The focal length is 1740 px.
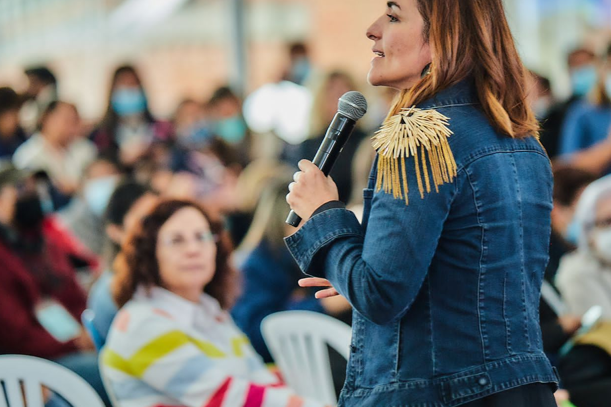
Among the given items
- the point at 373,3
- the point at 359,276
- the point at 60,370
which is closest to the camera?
the point at 359,276

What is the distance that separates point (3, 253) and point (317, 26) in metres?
13.3

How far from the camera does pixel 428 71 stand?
2.85 meters

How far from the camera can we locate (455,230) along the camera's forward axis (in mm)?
2733

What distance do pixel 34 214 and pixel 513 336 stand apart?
4.64m

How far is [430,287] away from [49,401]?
2.48 metres

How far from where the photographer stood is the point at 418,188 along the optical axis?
2659 mm

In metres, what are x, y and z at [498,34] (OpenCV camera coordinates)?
(0.32, -0.28, 2.84)

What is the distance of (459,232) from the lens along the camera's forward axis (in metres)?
2.73

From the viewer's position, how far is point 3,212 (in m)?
7.14

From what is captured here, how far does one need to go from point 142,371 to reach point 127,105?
689cm

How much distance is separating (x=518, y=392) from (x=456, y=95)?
1.61 feet

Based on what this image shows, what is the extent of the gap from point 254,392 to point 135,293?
2.12ft

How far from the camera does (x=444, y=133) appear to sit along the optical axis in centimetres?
272

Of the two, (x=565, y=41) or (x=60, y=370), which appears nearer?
(x=60, y=370)

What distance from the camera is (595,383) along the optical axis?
5560 millimetres

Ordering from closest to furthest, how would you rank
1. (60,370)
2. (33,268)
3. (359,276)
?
(359,276), (60,370), (33,268)

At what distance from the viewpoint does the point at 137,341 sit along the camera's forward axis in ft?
15.0

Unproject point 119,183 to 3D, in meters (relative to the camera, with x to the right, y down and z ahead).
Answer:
(-0.77, -0.08, 7.17)

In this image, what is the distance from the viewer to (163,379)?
4.45 metres

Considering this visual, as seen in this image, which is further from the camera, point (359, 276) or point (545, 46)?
point (545, 46)

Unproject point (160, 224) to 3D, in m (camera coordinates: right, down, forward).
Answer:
(-0.42, 0.06, 5.07)

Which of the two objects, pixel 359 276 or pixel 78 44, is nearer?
pixel 359 276
